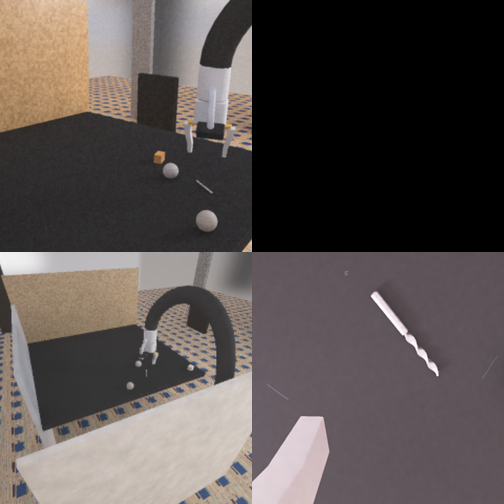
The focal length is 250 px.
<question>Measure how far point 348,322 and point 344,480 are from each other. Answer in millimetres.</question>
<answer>167 mm.</answer>
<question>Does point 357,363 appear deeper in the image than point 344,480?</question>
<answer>No.</answer>
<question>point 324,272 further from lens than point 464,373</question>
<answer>No.</answer>
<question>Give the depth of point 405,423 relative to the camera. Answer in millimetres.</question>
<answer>206 mm.</answer>
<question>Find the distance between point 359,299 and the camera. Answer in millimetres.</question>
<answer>153 mm.</answer>
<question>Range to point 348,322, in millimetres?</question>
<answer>162 mm.</answer>
